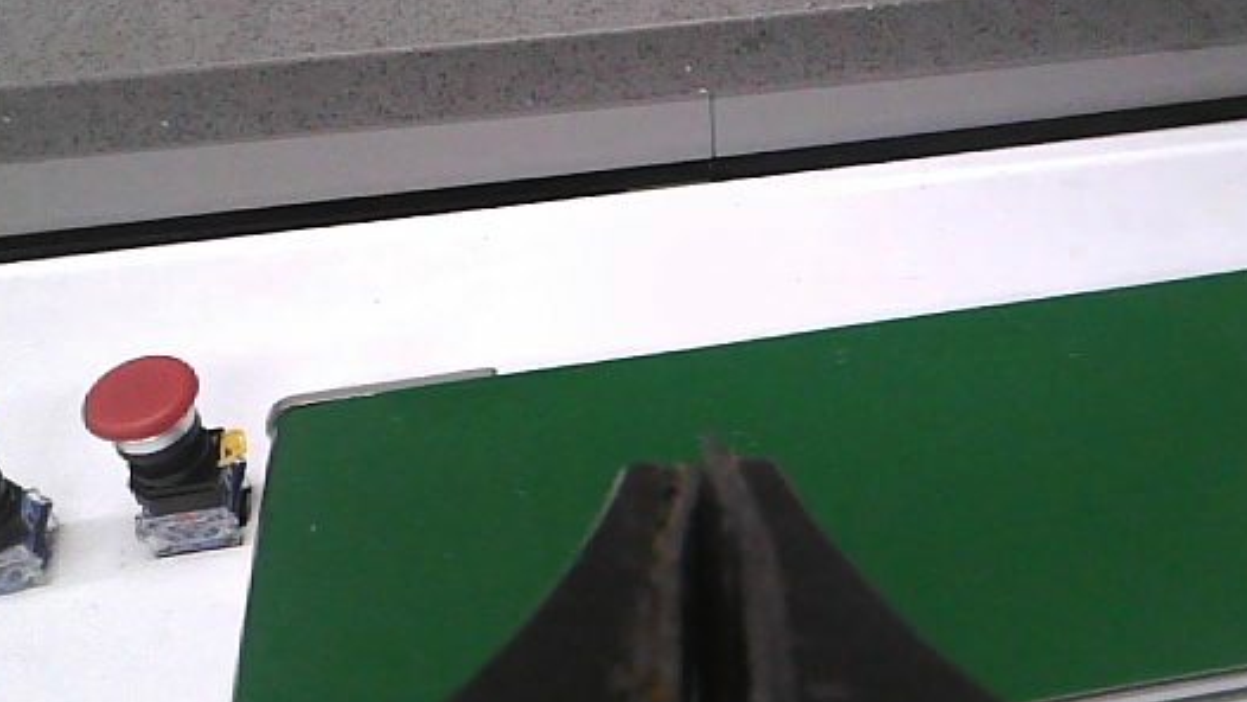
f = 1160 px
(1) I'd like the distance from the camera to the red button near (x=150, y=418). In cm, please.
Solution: 39.9 centimetres from the camera.
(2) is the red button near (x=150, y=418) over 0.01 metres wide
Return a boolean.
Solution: True
